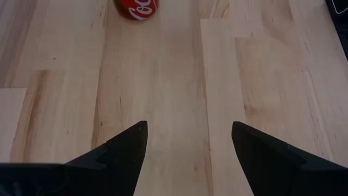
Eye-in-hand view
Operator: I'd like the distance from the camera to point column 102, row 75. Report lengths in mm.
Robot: 231
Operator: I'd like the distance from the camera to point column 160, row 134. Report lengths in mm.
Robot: 207
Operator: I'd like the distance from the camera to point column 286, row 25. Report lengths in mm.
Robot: 254
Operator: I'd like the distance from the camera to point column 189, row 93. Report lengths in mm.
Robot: 222
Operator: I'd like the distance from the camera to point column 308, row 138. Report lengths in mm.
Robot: 204
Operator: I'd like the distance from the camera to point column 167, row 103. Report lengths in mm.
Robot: 218
